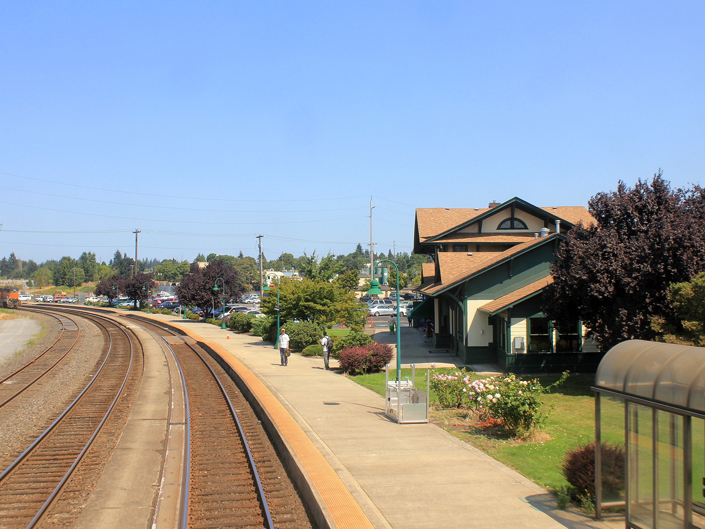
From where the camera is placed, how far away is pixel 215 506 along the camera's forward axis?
31.1ft

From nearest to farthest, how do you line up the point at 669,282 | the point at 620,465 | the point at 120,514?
the point at 620,465
the point at 120,514
the point at 669,282

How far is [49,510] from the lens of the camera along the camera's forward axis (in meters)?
9.29

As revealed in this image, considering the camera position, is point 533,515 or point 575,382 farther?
point 575,382

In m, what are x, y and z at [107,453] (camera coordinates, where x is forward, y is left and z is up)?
(12.81, 5.67, -4.37)

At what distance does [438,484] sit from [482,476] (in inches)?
37.8

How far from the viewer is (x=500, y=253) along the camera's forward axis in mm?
28107

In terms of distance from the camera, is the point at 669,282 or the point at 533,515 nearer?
the point at 533,515

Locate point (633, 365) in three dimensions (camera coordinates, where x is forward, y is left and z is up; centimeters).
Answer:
(717, -355, -128)

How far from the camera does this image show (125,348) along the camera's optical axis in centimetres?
3516

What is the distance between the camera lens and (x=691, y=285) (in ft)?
49.5

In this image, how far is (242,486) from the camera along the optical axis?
34.3 ft

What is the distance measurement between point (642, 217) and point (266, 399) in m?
13.2

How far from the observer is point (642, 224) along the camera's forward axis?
18142 millimetres

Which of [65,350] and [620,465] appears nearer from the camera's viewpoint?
[620,465]

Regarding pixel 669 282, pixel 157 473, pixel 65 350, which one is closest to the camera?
pixel 157 473

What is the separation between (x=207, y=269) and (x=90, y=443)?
46593 millimetres

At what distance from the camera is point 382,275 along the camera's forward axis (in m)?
16.4

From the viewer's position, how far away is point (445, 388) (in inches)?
643

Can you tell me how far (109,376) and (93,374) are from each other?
1230mm

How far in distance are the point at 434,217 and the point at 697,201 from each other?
18552 mm

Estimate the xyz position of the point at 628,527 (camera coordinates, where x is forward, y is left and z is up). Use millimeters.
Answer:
(7042, -3436, -3268)

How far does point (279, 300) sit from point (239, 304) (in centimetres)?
4498
